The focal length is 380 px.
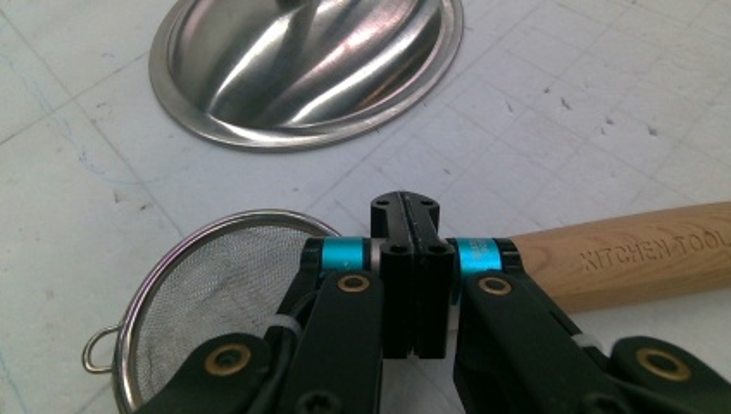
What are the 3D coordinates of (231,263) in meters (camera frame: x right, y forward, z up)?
(-0.039, 0.108, -0.016)

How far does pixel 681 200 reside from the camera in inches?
4.72

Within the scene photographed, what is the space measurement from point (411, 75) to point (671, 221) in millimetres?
101

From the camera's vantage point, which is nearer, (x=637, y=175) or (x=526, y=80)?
(x=637, y=175)

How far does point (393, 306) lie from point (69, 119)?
6.88 inches

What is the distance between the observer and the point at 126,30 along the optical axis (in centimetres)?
19.2

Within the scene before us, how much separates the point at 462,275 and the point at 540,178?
7.2 centimetres

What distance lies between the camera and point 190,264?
108mm

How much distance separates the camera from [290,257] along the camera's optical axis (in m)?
0.11

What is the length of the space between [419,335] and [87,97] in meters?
0.18

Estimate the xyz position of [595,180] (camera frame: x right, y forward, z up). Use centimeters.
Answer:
(7.8, 12.6, 0.9)

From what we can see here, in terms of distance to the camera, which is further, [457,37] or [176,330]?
[457,37]

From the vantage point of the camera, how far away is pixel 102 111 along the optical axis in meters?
0.17

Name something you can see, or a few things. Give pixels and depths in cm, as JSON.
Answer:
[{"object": "strainer", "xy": [216, 292], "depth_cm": 10.6}, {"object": "wooden handle", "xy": [621, 263], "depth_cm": 9.9}]

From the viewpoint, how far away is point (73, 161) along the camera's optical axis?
0.15 m

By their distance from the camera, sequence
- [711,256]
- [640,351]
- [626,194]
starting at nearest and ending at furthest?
[640,351] → [711,256] → [626,194]

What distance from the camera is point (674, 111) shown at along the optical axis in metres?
0.14

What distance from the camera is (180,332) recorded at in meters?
0.10
